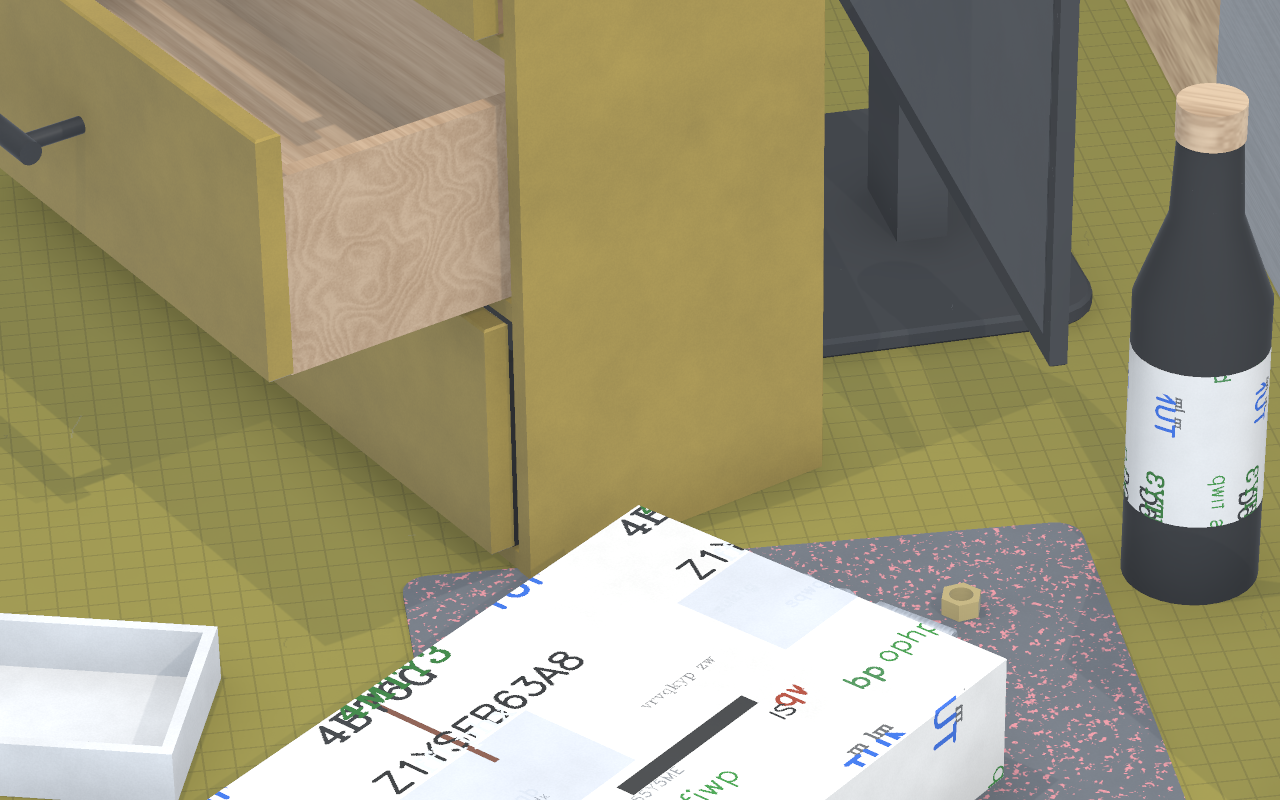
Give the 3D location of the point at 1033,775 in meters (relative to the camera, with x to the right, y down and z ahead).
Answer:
(0.162, 0.154, 2.131)

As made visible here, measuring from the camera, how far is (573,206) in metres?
2.181

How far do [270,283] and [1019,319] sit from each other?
1.492 ft

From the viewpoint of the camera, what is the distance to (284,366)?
2.144 meters

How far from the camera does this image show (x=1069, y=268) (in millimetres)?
2189

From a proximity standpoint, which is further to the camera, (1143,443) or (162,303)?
(162,303)

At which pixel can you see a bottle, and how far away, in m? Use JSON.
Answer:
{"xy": [1199, 372], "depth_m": 2.179}

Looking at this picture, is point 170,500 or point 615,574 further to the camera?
point 170,500

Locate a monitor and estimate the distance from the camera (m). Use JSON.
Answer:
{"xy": [993, 159], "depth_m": 2.258}

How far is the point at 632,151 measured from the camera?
2.188 meters

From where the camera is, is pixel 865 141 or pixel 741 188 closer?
pixel 741 188

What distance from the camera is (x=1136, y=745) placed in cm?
214.8

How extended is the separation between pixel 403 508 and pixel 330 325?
7.22 inches

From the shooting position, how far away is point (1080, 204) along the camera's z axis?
2544mm

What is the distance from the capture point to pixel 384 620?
88.13 inches

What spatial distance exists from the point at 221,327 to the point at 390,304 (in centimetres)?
7.1

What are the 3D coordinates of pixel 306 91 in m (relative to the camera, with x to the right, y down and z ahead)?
(-0.152, -0.140, 2.359)

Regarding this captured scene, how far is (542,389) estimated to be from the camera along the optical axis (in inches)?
87.25

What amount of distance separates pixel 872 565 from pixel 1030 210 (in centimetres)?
17.6
